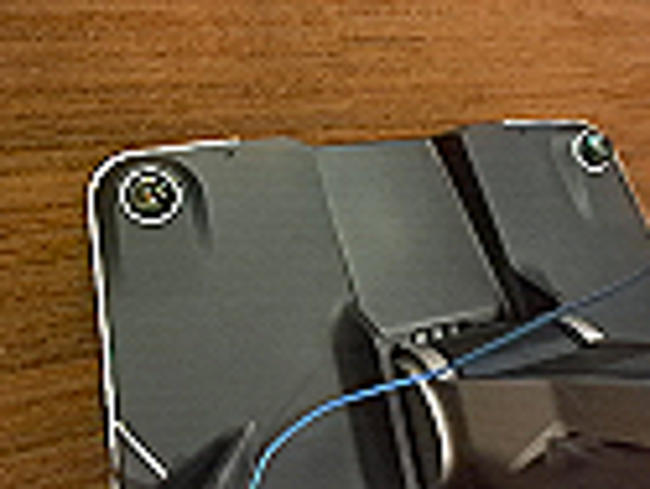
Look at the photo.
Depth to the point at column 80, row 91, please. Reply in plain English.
The camera sees the point at column 80, row 91 at a depth of 25.8 inches.
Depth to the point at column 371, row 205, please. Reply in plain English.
The camera sees the point at column 371, row 205 at a depth of 21.3 inches.
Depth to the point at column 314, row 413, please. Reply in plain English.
The camera sees the point at column 314, row 413 at a depth of 15.9 inches.
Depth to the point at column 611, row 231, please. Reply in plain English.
The camera sees the point at column 611, row 231 at a depth of 23.1 inches.
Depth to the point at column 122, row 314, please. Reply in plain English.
The camera sees the point at column 122, row 314 at a depth of 15.9 inches.
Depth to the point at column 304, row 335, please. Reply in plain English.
The camera sees the point at column 304, row 335 at a depth of 16.9 inches.
